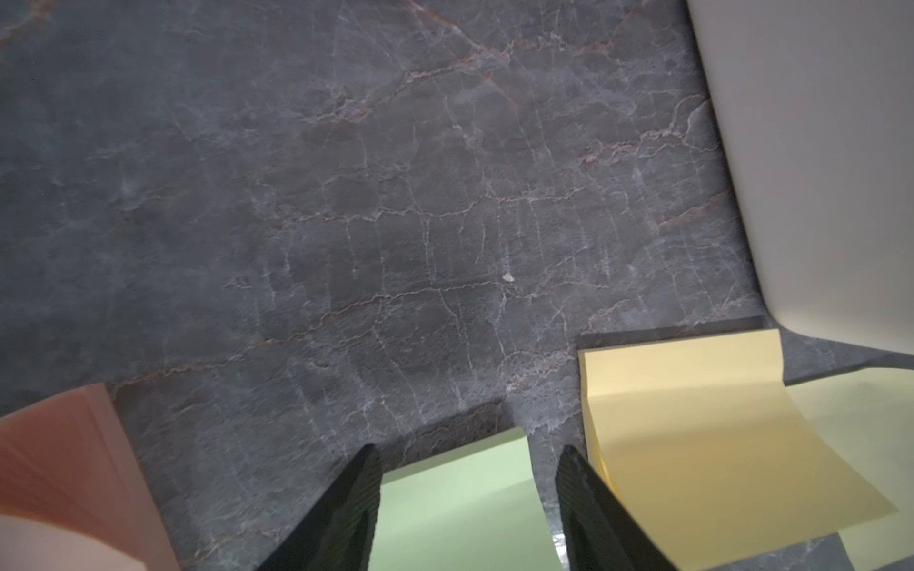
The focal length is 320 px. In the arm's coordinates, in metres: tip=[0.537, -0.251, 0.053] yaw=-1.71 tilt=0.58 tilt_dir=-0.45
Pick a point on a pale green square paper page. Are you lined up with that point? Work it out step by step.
Pale green square paper page: pixel (461, 518)
Going straight down, the gripper lands at: (448, 424)
Error right in the image ~ 0.004 m
Error up in the image ~ -0.032 m
Image right, in the arm's axes = (cos(yaw), sin(yaw)) = (cos(-1.71), sin(-1.71)) = (-0.139, -0.990)
Image up, in the arm's axes = (-sin(yaw), cos(yaw)) = (0.990, -0.139)
Move = error right * image right + error up * image up = 0.004 * (-0.139, -0.990) + (-0.032) * (0.990, -0.139) = (-0.032, 0.000) m
Goal = tip + move = (0.537, -0.251) + (-0.032, 0.000) = (0.505, -0.251) m
Length of the move = sqrt((-0.032)**2 + 0.000**2) = 0.032 m
Lined up (within 0.02 m)? 0.032 >= 0.02, so no
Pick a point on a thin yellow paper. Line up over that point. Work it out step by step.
Thin yellow paper: pixel (731, 482)
Going straight down, the gripper lands at: (448, 424)
Error right in the image ~ 0.107 m
Error up in the image ~ -0.020 m
Image right, in the arm's axes = (cos(yaw), sin(yaw)) = (cos(-1.71), sin(-1.71)) = (-0.139, -0.990)
Image up, in the arm's axes = (-sin(yaw), cos(yaw)) = (0.990, -0.139)
Move = error right * image right + error up * image up = 0.107 * (-0.139, -0.990) + (-0.020) * (0.990, -0.139) = (-0.035, -0.103) m
Goal = tip + move = (0.537, -0.251) + (-0.035, -0.103) = (0.502, -0.354) m
Length of the move = sqrt((-0.035)**2 + (-0.103)**2) = 0.109 m
Already lined up (within 0.02 m)? 0.109 >= 0.02, so no
